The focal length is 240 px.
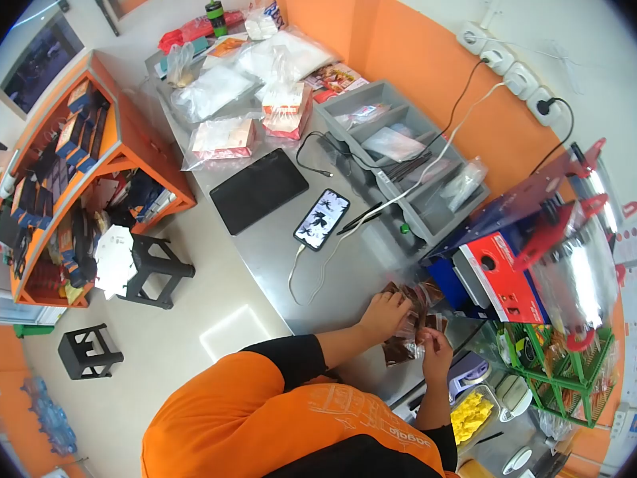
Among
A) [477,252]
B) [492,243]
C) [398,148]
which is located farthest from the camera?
[398,148]

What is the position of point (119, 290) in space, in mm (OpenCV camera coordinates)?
(-986, 248, 888)

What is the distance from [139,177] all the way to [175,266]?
0.677 metres

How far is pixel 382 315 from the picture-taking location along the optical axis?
49.6 centimetres

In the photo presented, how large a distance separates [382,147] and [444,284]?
0.398m

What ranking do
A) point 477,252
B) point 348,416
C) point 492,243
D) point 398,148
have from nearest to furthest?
point 348,416
point 492,243
point 477,252
point 398,148

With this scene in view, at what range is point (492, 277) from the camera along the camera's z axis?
363 millimetres

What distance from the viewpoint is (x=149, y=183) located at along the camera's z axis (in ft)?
4.196

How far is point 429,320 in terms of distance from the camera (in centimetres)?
58.0

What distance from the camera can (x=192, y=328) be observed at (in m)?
1.546

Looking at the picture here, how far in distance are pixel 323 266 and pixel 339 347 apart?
225mm

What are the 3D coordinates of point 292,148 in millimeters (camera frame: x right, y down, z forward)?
(-83, -286, 731)

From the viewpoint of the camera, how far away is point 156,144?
127.6 centimetres

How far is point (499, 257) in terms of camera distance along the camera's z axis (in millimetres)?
325

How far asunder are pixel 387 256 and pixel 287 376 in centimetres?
113.1

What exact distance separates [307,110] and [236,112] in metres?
0.260

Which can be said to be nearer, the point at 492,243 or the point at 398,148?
the point at 492,243

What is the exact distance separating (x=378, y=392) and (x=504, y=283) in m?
0.451

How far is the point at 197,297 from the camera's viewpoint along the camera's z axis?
1.493 meters

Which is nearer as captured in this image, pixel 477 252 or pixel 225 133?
pixel 477 252

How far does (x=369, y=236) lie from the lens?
6.223ft

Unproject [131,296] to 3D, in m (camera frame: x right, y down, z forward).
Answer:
(-0.957, 0.291, 0.954)
